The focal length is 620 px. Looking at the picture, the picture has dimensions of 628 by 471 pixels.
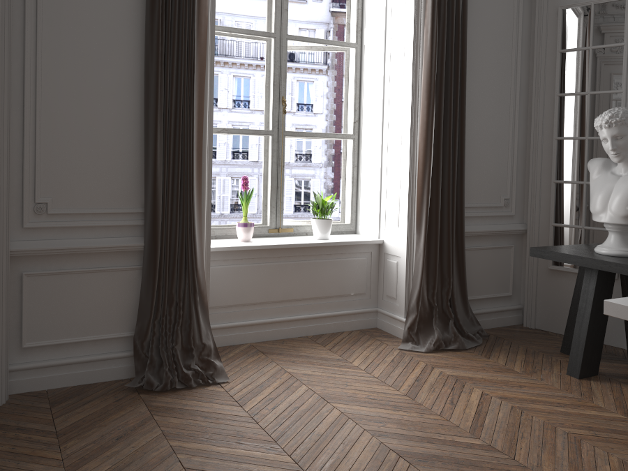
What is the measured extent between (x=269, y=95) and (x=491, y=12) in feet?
6.01

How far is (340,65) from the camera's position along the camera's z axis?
7.74m

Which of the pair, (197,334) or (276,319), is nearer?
(197,334)

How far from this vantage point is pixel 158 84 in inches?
135

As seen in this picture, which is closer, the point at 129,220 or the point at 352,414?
the point at 352,414

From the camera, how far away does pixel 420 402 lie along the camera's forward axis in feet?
11.2

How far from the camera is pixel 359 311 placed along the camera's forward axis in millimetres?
4781

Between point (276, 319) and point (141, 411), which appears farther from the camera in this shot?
point (276, 319)

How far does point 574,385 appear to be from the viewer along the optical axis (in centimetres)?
374

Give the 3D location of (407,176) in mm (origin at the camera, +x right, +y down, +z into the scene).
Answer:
(680, -431, 4451)

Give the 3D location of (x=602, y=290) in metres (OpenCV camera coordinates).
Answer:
(1.78, 0.34, 3.86)

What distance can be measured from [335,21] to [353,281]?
422 centimetres

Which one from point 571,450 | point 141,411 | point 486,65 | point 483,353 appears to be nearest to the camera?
point 571,450

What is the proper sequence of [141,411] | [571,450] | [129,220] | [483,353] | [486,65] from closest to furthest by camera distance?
[571,450] < [141,411] < [129,220] < [483,353] < [486,65]

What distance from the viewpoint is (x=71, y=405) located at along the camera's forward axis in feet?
10.7

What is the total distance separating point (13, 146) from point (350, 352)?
2445 mm

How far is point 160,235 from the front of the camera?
3.54 meters

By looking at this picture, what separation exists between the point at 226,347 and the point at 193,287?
2.57ft

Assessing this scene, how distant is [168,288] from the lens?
3617mm

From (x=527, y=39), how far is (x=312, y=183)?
11.9 feet

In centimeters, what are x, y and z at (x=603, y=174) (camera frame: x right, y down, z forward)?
(187, -40, 396)

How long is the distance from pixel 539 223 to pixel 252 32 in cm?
266

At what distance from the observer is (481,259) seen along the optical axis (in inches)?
191
